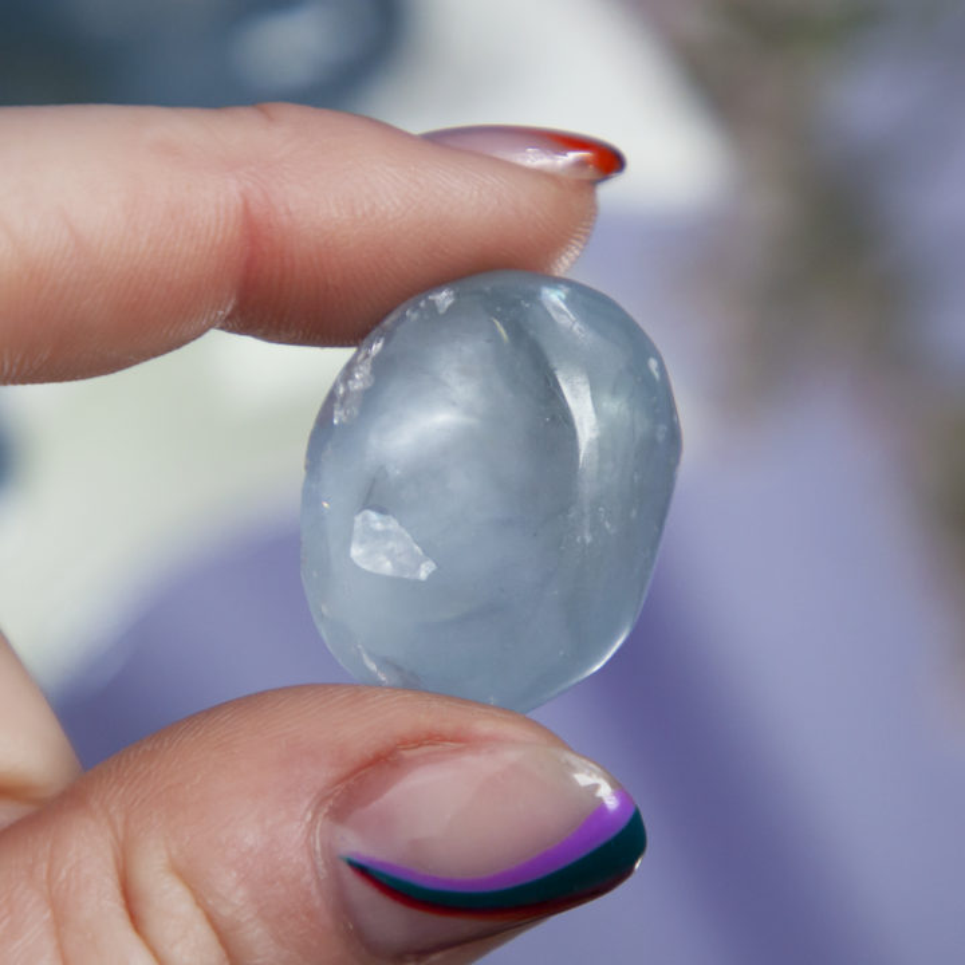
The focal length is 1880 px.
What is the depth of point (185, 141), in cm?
12.1
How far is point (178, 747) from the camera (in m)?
0.10
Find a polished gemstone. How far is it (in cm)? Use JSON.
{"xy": [491, 488], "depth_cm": 10.3}
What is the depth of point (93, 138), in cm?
11.7
